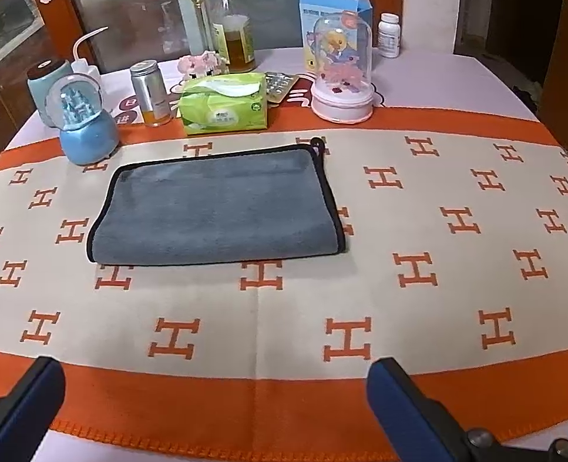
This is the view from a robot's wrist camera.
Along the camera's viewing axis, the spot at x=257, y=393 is 309 millimeters out.
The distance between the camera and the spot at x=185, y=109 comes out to 529 millimeters.
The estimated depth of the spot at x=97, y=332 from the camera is 346 millimeters.
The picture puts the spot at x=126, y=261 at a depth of 390 millimeters.
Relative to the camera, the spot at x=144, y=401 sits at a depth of 300 millimeters.
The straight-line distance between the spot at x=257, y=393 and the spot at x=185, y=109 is 428 millimeters.
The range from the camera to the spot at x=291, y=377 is 319 millimeters.
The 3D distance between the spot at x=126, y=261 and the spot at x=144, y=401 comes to 167 millimeters.
